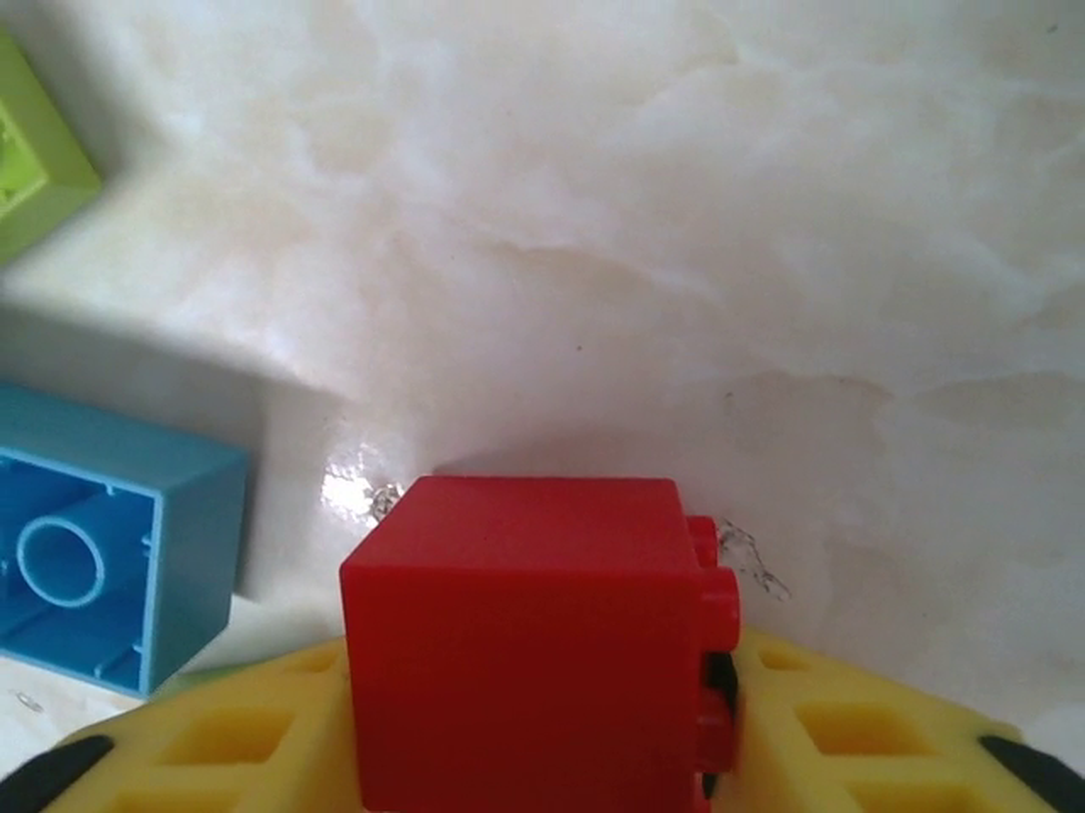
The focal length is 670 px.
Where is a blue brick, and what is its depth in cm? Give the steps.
Position in the image: (102, 542)
Edge pixels: (67, 673), (136, 421)
Span in pixels = √((136 - 67)² + (673 - 421)²) = 261 px
Real span ≈ 3.6 cm
Depth = focal length · real span / span in pixels = 670 · 3.6 / 261 = 9.2 cm
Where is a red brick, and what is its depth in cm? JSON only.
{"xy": [519, 644], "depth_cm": 7.0}
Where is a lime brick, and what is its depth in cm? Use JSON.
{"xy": [36, 161], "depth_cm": 8.8}
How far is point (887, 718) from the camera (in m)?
0.067
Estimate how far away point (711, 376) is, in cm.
9.4
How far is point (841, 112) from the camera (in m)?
0.084
